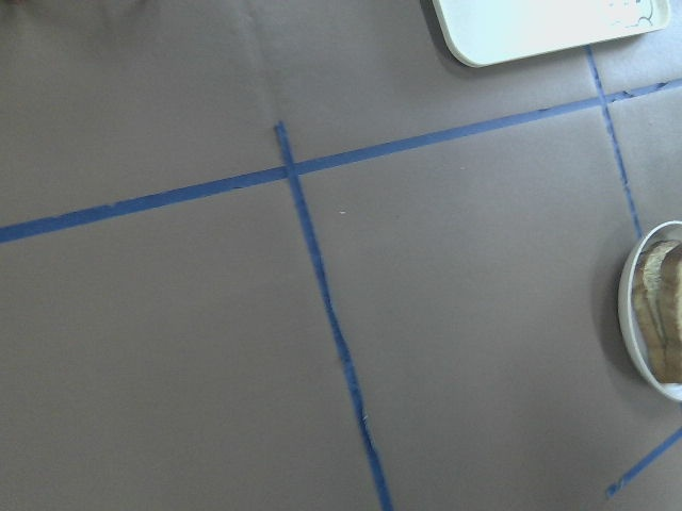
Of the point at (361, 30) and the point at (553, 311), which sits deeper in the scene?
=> the point at (553, 311)
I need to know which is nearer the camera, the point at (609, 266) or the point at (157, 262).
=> the point at (157, 262)
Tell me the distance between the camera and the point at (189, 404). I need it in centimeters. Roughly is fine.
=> 35 cm
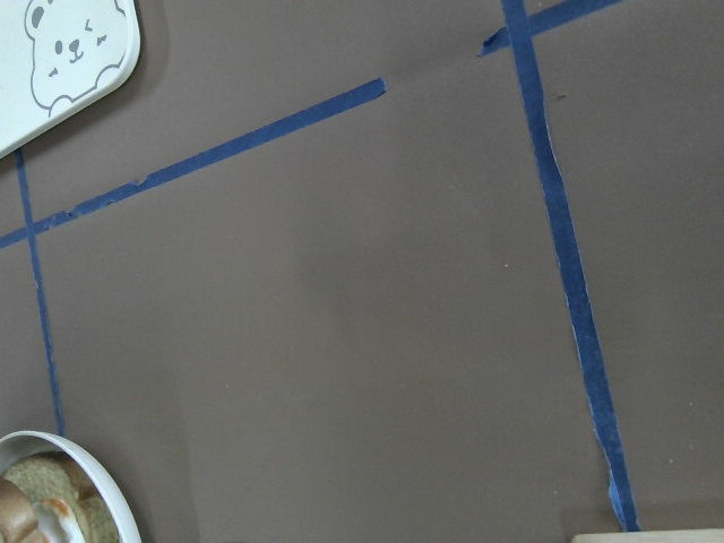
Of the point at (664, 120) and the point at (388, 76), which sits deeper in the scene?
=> the point at (388, 76)
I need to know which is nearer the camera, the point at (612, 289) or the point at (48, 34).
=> the point at (612, 289)
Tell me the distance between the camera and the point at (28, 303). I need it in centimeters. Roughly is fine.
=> 43 cm
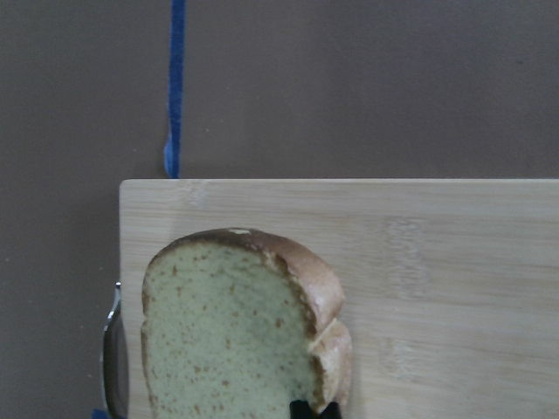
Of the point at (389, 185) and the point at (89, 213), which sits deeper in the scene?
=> the point at (89, 213)
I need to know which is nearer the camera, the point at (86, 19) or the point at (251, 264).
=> the point at (251, 264)
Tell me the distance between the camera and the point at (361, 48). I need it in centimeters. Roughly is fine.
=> 20 cm
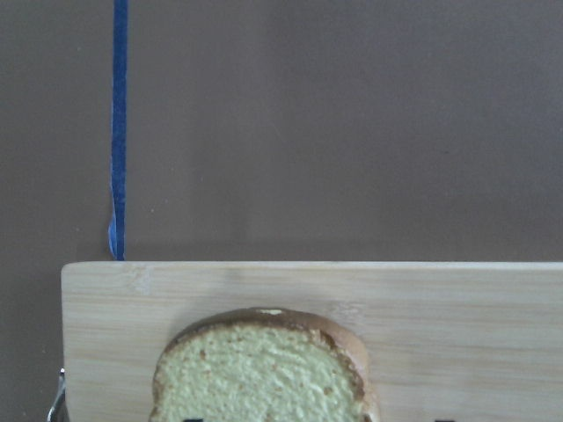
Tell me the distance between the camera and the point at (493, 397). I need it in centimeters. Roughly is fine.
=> 19 cm
